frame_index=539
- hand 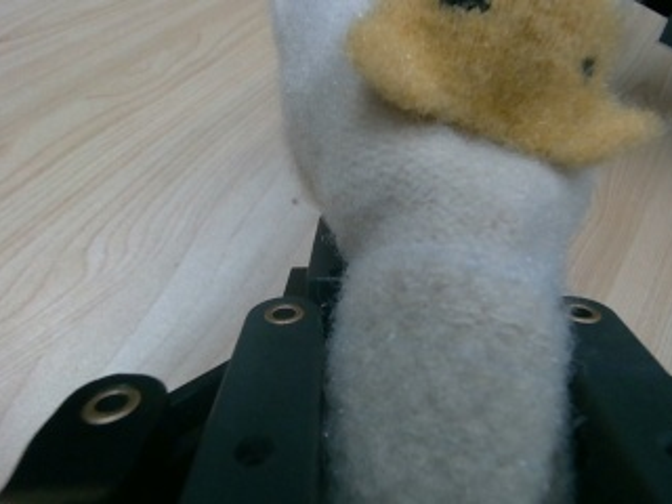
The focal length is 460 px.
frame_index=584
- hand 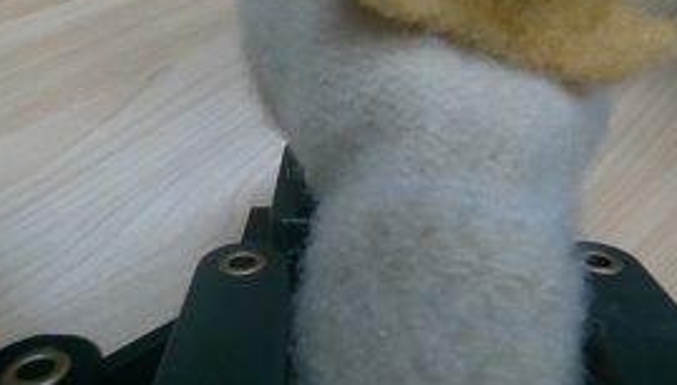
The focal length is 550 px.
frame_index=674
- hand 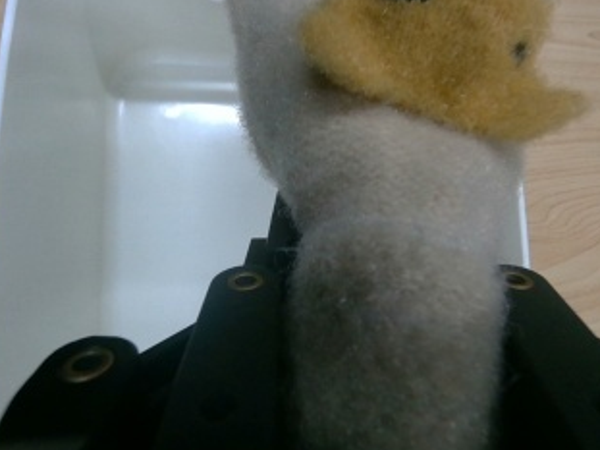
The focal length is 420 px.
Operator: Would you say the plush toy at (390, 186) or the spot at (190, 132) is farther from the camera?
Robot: the spot at (190, 132)
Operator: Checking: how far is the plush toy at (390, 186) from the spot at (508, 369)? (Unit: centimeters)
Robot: approx. 3.5 cm
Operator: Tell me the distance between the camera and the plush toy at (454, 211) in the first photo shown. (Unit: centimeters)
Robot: approx. 7.1 cm
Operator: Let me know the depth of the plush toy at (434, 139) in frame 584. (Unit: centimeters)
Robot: approx. 7.2 cm
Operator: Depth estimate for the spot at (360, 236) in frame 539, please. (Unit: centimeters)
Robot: approx. 8.1 cm
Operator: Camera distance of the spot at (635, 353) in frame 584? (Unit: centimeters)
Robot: approx. 6.3 cm
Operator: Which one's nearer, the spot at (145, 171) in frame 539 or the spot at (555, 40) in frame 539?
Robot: the spot at (555, 40) in frame 539
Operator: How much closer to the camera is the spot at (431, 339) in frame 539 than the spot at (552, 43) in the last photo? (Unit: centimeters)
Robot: 23.9 cm
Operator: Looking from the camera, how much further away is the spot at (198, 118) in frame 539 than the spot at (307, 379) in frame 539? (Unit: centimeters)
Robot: approx. 18.0 cm
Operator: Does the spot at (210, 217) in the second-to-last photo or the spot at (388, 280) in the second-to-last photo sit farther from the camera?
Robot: the spot at (210, 217) in the second-to-last photo
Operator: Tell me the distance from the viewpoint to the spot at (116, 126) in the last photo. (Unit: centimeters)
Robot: approx. 24.6 cm
